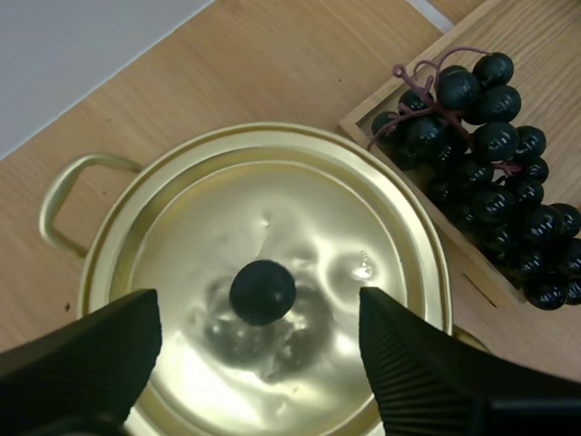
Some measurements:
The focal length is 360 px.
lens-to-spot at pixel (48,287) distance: 23.5 centimetres
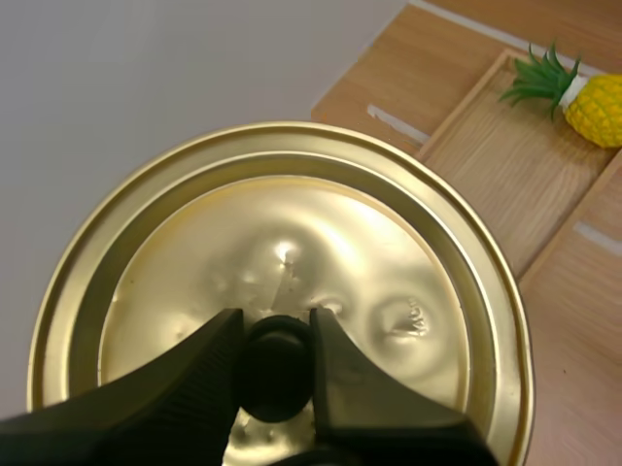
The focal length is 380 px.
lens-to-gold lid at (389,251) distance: 14.2 centimetres
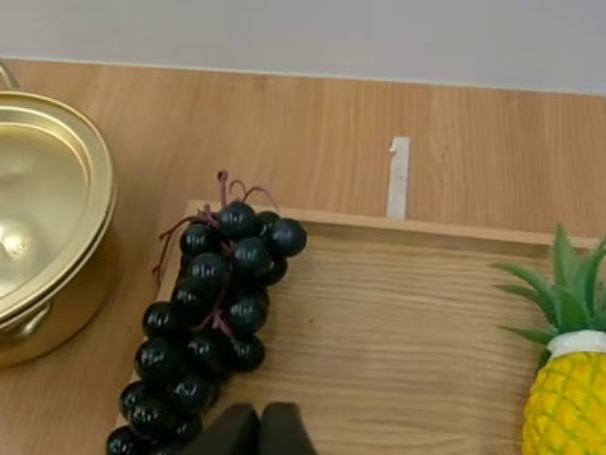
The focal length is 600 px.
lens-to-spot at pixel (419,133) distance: 43.2 centimetres
